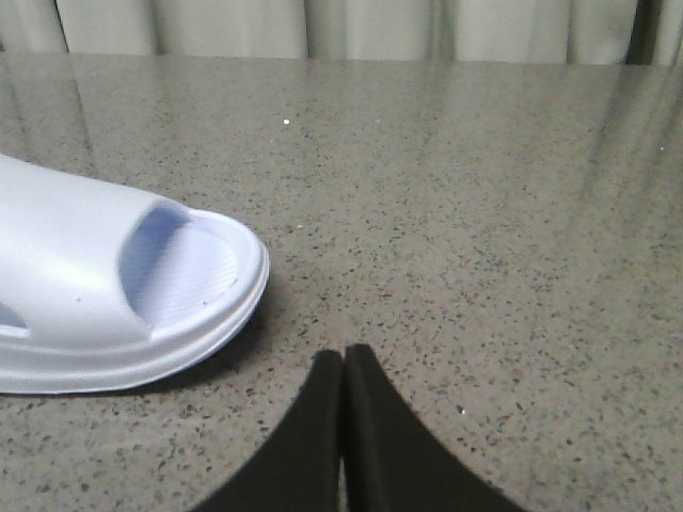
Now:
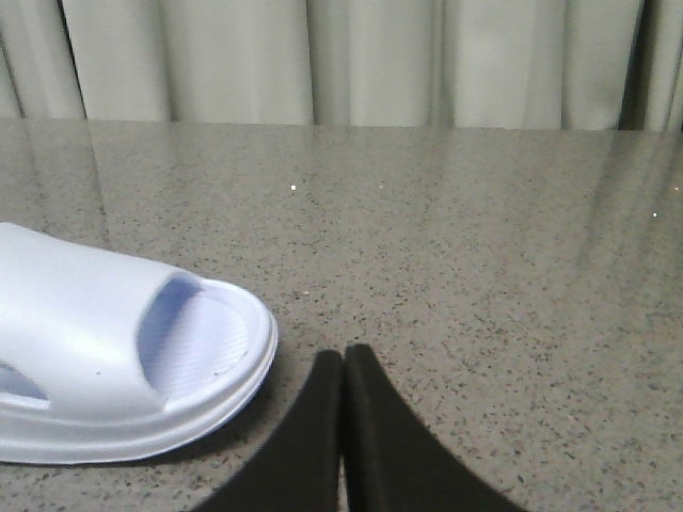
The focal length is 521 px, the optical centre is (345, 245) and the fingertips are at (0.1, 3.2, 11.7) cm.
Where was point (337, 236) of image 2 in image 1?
[332, 170]
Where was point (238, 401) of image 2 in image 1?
[228, 330]
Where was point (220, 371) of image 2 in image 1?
[209, 300]
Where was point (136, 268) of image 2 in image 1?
[117, 195]
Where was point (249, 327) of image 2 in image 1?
[239, 257]
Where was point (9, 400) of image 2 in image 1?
out of view
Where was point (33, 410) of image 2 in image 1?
[13, 338]
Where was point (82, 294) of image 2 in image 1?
[61, 220]
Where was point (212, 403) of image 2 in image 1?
[201, 332]
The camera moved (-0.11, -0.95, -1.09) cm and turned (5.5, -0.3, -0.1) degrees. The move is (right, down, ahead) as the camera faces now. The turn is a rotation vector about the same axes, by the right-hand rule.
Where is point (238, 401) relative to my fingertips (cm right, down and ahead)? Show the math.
Match in image 1: (228, 330)
Lens distortion: small
With the camera's turn undone = (228, 330) rotated by (-5.5, 0.3, 0.1) degrees = (228, 382)
Parallax in y = 382 - 401 = -19 px
Pixels from centre = 382 - 245 = 137 px
Depth = (focal length * move down - pixels from centre * move ahead) / parallax = (521 * (-0.95) - 137 * (-1.09)) / (-19) = (-494.95 - (-149.33)) / (-19) = -345.62 / (-19) = 18.2 cm
Right of the camera = (x - centre x) * depth / focal length = (238 - 345) * 18.2 / 521 = -3.7 cm
Down from the camera = (y - centre y) * depth / focal length = (401 - 245) * 18.2 / 521 = 5.4 cm
Offset = (right, down, depth) - fingertips = (-3.7, 5.4, 18.2) - (0.1, 3.2, 11.7) = (-3.8, 2.2, 6.5) cm
Between the fingers? no
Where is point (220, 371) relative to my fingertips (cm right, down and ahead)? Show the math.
Match in image 1: (209, 300)
Lens distortion: small
With the camera's turn undone = (209, 300) rotated by (-5.5, 0.3, 0.1) degrees = (210, 351)
Parallax in y = 351 - 371 = -20 px
Pixels from centre = 351 - 245 = 106 px
Depth = (focal length * move down - pixels from centre * move ahead) / parallax = (521 * (-0.95) - 106 * (-1.09)) / (-20) = (-494.95 - (-115.54)) / (-20) = -379.41 / (-20) = 19.0 cm
Right of the camera = (x - centre x) * depth / focal length = (220 - 345) * 19.0 / 521 = -4.6 cm
Down from the camera = (y - centre y) * depth / focal length = (371 - 245) * 19.0 / 521 = 4.6 cm
Offset = (right, down, depth) - fingertips = (-4.6, 4.6, 19.0) - (0.1, 3.2, 11.7) = (-4.7, 1.4, 7.3) cm
Between the fingers? no
